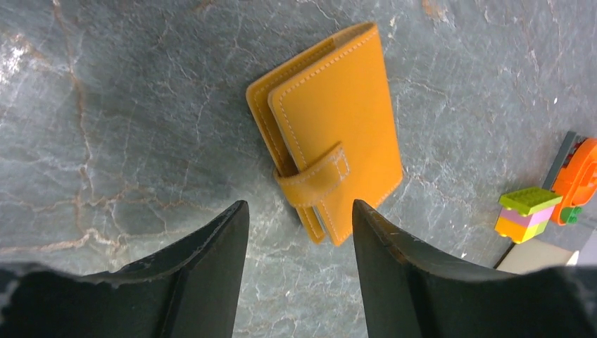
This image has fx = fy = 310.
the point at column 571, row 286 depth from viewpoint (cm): 3.2
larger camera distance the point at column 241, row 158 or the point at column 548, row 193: point at column 548, row 193
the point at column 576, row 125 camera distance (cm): 41.0
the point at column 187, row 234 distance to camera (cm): 14.9
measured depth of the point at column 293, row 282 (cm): 20.3
